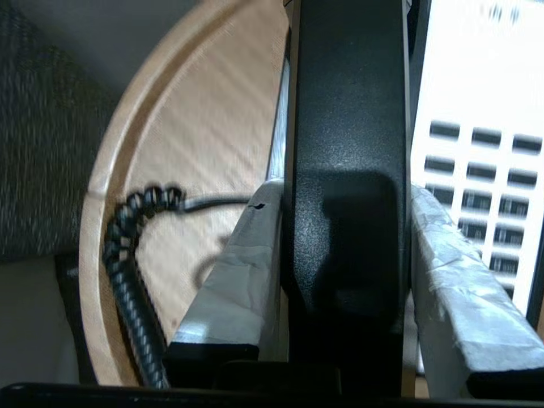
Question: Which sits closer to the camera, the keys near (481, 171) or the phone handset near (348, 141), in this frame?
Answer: The phone handset

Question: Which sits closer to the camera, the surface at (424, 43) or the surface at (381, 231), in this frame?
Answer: The surface at (381, 231)

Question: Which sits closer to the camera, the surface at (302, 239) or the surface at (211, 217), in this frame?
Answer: The surface at (302, 239)

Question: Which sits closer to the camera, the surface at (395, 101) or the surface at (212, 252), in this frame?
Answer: The surface at (395, 101)

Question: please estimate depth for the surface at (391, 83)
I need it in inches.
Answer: 4.3 in

